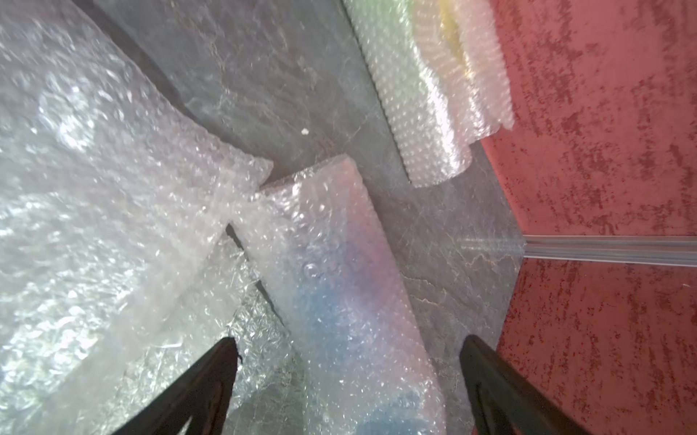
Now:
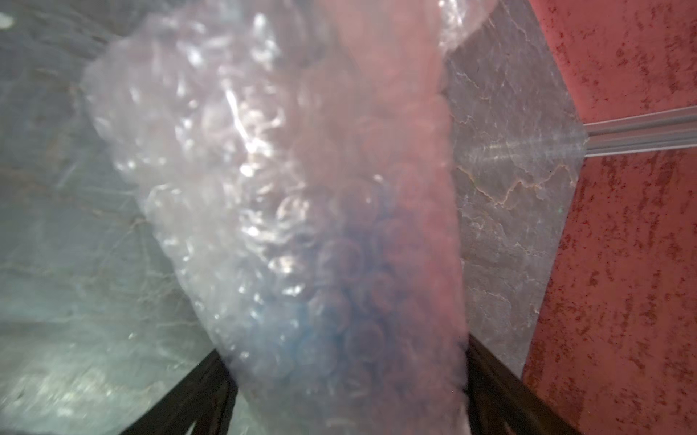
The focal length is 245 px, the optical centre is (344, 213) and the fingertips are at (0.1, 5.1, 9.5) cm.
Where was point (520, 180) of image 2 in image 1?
[481, 254]
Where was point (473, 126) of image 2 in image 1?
[456, 214]
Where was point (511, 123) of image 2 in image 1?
[476, 218]
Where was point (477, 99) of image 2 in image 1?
[459, 200]
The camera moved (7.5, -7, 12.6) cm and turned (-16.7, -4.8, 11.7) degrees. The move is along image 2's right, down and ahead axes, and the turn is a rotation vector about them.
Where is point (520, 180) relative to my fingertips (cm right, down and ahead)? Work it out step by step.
In image 1: (481, 254)
Lens distortion: small, but non-square pixels can throw off triangulation
Depth: about 25.6 cm
Right of the camera: about 18.5 cm
Down from the camera: about -3.2 cm
Offset = (right, down, depth) - fingertips = (18.5, -3.2, 25.6) - (0.1, 5.1, 9.5) = (18.4, -8.3, 16.1) cm
Would closing now pinch that exact spot? no
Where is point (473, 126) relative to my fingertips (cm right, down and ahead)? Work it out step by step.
In image 1: (456, 214)
Lens distortion: small, but non-square pixels can throw off triangulation
Depth: about 21.1 cm
Right of the camera: about 11.2 cm
Down from the camera: about -7.0 cm
Offset = (right, down, depth) - fingertips = (11.2, -7.0, 21.1) - (0.1, 5.1, 9.5) = (11.1, -12.1, 11.6) cm
Would closing now pinch that exact spot? no
